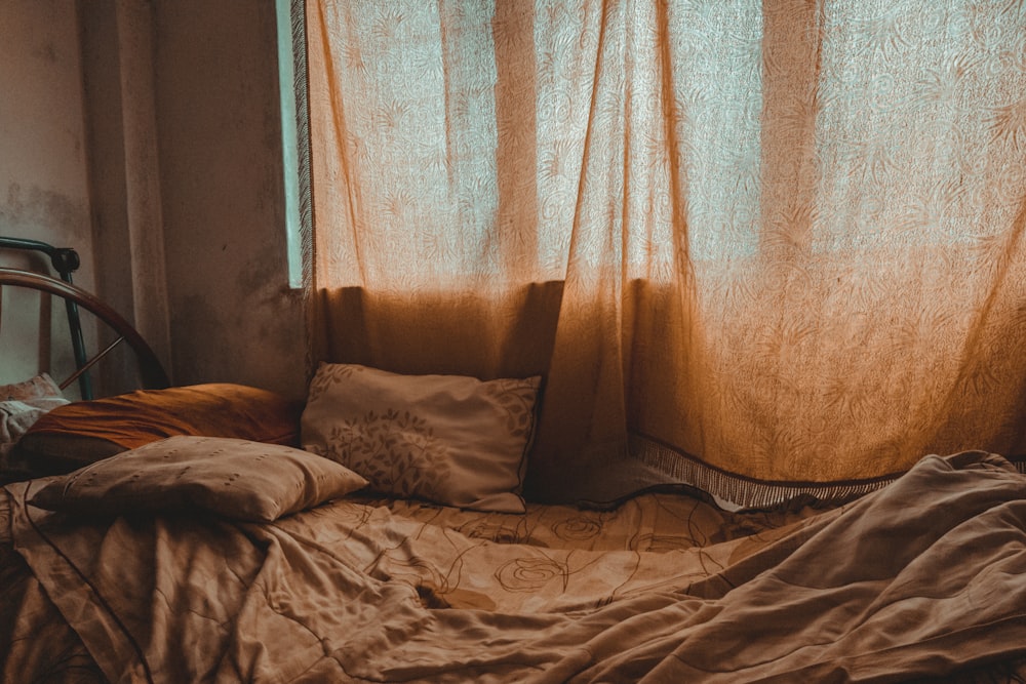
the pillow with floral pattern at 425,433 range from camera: 1.57m.
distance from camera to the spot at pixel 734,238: 1.46m.
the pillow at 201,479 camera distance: 1.20m.
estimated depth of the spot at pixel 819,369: 1.41m.
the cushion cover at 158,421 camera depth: 1.60m.
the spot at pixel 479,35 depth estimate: 1.70m.
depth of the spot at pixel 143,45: 2.24m.
